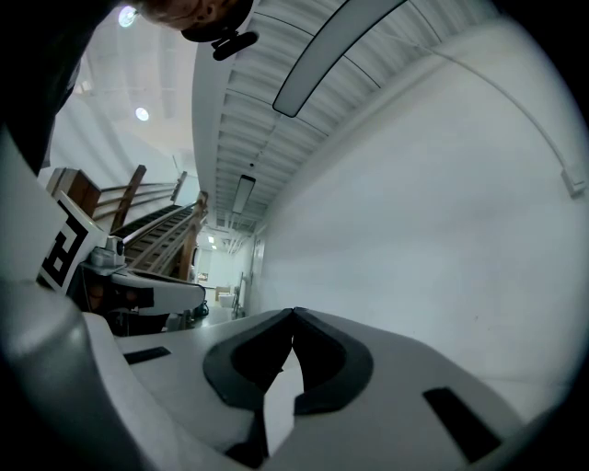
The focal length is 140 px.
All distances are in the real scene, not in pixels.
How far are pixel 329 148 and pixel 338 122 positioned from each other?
1.035ft

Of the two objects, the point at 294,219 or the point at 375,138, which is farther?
the point at 294,219

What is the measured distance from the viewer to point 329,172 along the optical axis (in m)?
1.198

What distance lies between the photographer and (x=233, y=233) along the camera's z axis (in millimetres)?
4000

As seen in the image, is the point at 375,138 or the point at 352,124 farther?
the point at 352,124

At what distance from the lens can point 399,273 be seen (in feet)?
1.777

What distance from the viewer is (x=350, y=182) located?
94.1cm

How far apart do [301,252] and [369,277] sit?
76.4 cm

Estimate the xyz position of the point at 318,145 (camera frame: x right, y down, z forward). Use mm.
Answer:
(270, -1095, 1482)

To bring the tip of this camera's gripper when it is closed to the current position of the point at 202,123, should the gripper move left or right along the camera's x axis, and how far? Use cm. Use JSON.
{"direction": "left", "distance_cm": 92.6}

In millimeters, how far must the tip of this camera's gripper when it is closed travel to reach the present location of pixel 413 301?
651

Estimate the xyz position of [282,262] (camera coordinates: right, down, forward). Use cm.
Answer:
(-18.0, 32.6, 171.8)

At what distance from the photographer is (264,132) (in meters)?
1.350

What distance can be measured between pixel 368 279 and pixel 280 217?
164.6cm

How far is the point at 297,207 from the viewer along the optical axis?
163.7 cm

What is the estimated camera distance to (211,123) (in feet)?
3.320

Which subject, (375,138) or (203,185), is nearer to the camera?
(375,138)

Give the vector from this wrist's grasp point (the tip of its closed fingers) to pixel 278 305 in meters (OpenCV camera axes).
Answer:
(-0.212, 0.788, 1.468)

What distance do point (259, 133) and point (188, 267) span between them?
84.40 inches

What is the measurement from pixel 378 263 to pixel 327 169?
990 millimetres

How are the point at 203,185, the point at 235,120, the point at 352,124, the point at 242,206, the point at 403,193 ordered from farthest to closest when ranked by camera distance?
the point at 242,206 → the point at 203,185 → the point at 235,120 → the point at 352,124 → the point at 403,193

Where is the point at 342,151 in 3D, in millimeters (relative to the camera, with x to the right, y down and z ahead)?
(405, -748, 1067)

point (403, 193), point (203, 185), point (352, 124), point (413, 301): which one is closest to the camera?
point (413, 301)

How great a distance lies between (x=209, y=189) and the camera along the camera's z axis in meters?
2.085

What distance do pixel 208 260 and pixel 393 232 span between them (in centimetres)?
525.1

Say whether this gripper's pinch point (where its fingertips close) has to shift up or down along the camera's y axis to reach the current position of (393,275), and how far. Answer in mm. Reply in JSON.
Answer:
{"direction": "down", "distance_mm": 131}

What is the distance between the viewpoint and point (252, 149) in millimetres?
1584
